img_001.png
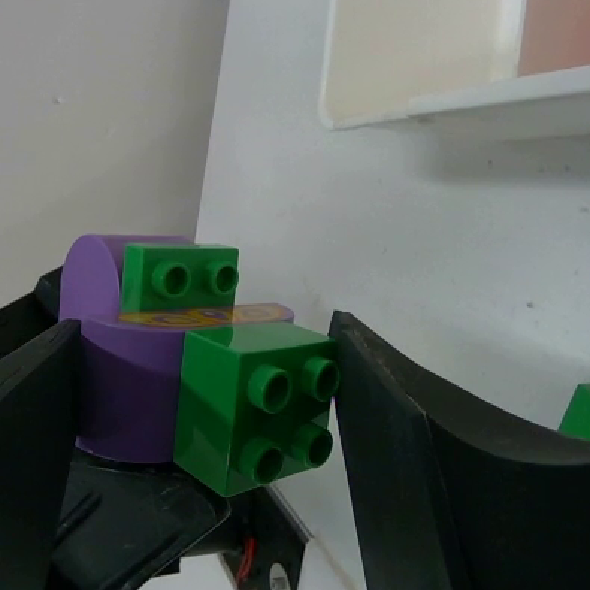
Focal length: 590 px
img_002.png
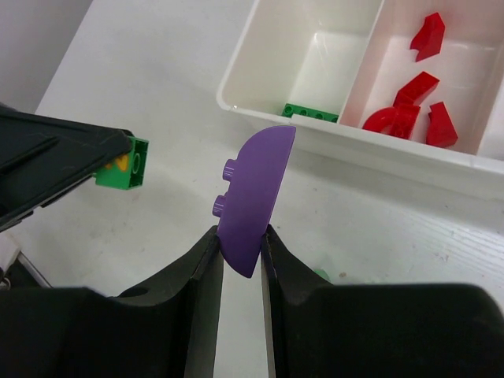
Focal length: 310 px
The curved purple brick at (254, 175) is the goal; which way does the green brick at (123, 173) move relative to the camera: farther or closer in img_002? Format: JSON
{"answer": "closer"}
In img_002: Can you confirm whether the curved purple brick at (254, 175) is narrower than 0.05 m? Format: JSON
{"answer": true}
